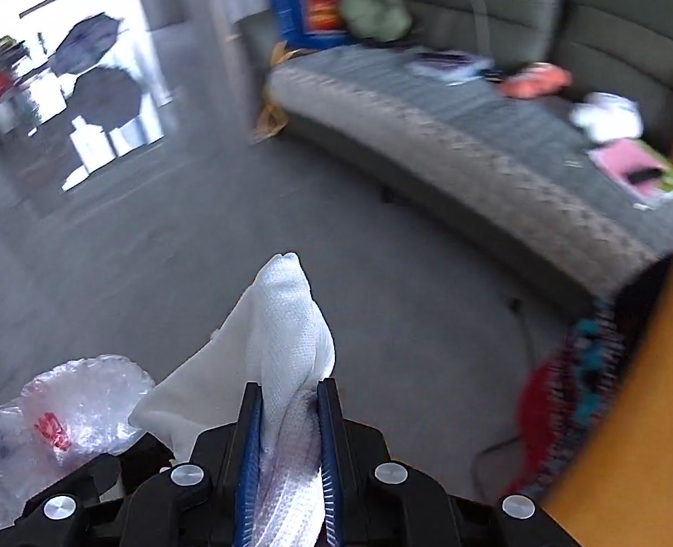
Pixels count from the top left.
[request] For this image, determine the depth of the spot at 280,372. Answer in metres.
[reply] 0.112
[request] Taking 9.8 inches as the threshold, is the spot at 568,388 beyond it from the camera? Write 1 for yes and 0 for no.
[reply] 1
